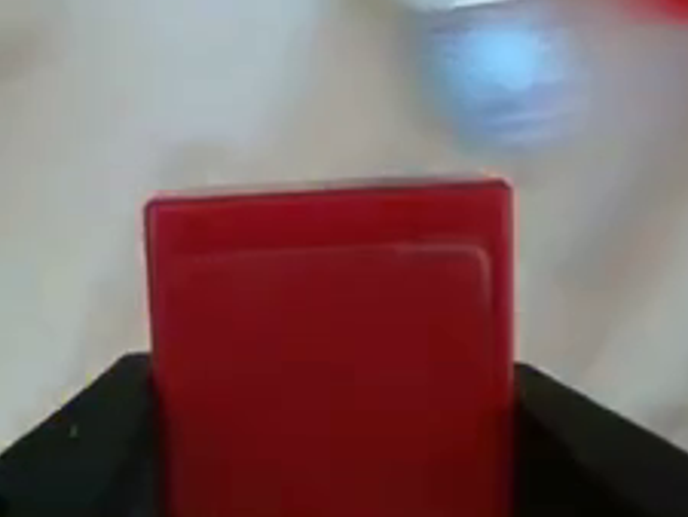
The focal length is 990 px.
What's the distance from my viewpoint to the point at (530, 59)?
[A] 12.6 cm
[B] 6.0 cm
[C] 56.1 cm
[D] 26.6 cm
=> [D] 26.6 cm
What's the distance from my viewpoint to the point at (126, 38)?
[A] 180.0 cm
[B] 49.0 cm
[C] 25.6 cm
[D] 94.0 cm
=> [C] 25.6 cm
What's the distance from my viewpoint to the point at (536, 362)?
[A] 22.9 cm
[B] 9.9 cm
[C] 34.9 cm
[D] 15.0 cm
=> [C] 34.9 cm
